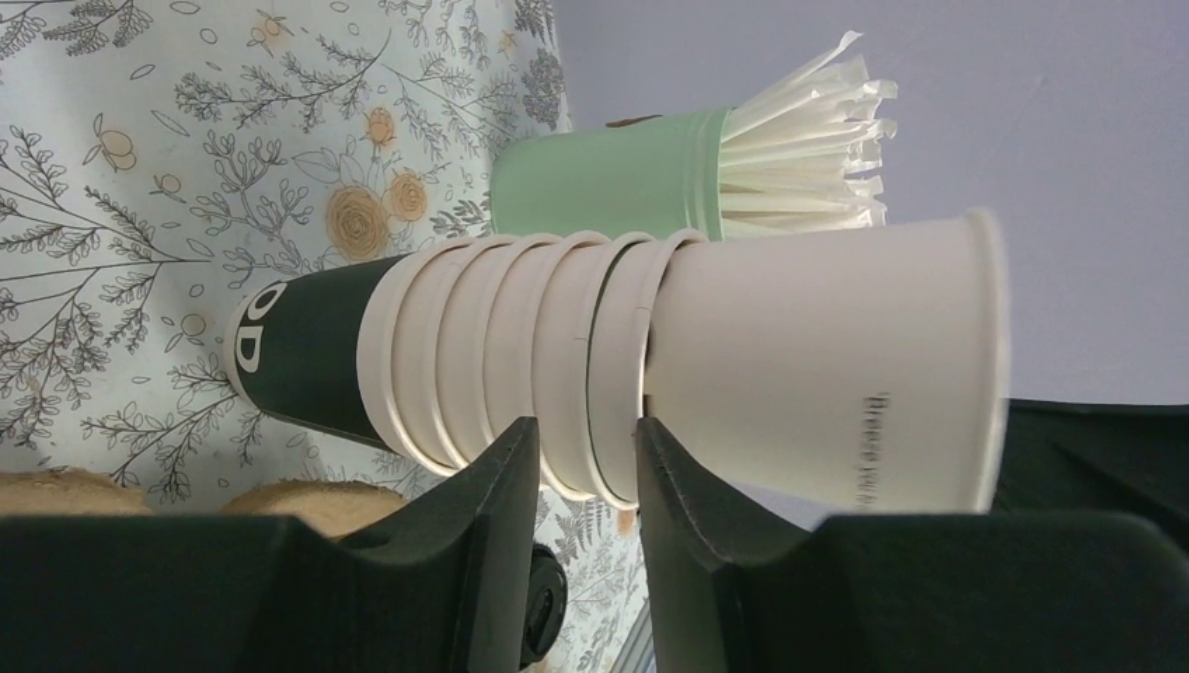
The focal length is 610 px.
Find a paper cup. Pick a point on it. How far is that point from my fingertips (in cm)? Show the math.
Where the fingertips would meet: at (588, 419), depth ≈ 14.9 cm
Paper cup: at (827, 379), depth ≈ 13.5 cm
Ahead = object depth − fingertip depth = 13.5 − 14.9 = -1.4 cm
Right of the fingertips ≈ 5.4 cm
Down from the fingertips ≈ -1.1 cm
Total distance = √(ahead² + right² + down²) = √((-1.4)² + 5.4² + (-1.1)²) = 5.7 cm
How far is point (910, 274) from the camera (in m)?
0.134
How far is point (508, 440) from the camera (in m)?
0.122
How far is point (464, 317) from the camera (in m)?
0.179
